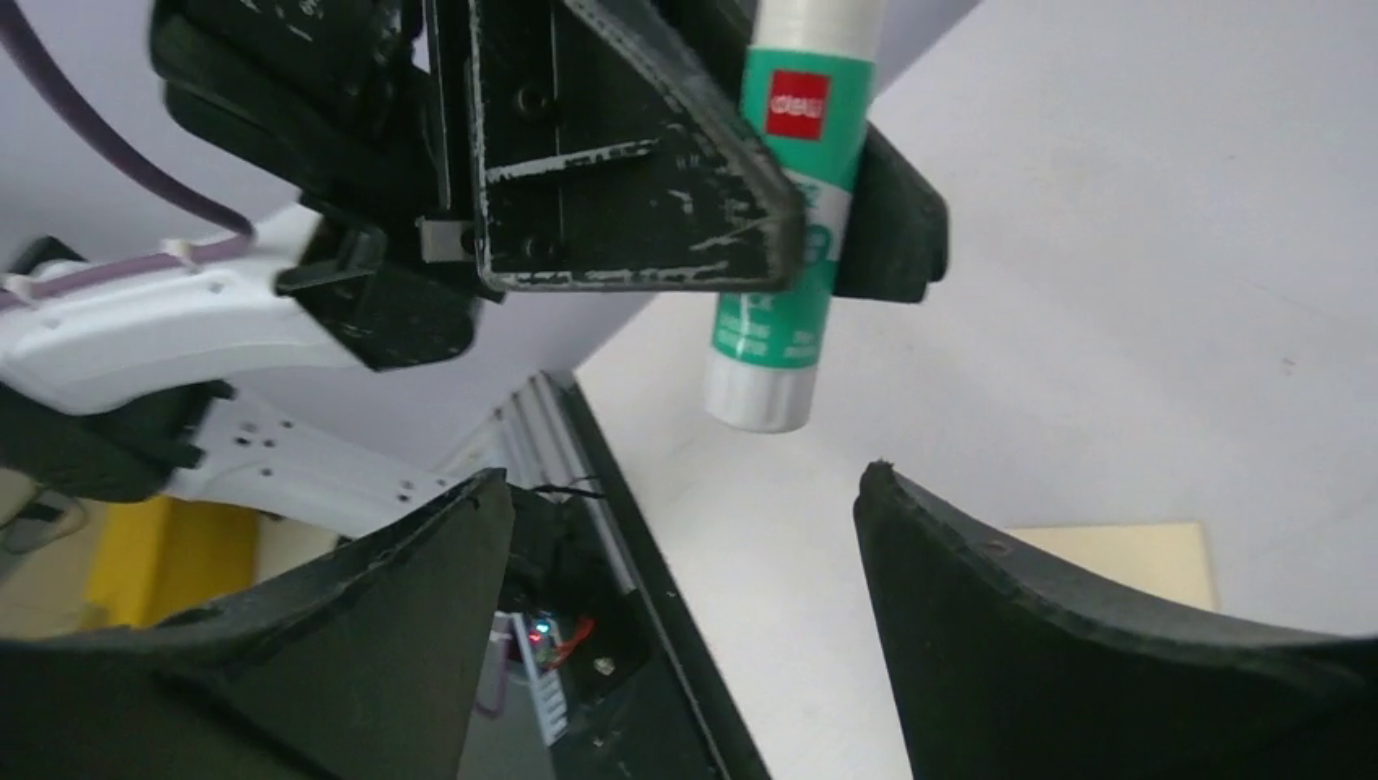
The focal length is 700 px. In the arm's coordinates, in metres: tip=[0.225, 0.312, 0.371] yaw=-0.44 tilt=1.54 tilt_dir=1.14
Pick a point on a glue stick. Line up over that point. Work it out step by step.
Glue stick: at (816, 41)
Spot straight below the gripper: (1040, 755)
Error right in the image ≈ 0.060 m (as if seen from straight overhead; perspective puts the point's pixel left of the landing spot)
Error up in the image ≈ 0.022 m
Image right, in the arm's axes = (cos(yaw), sin(yaw)) = (cos(-0.44), sin(-0.44)) = (0.905, -0.426)
Image up, in the arm's axes = (-sin(yaw), cos(yaw)) = (0.426, 0.905)
Move = error right * image right + error up * image up = 0.060 * (0.905, -0.426) + 0.022 * (0.426, 0.905) = (0.064, -0.006) m
Target = tip + move = (0.225, 0.312) + (0.064, -0.006) = (0.289, 0.306) m
Distance to move = sqrt(0.064^2 + (-0.006)^2) = 0.064 m
Lined up before moving (within 0.02 m)? 0.064 >= 0.02, so no
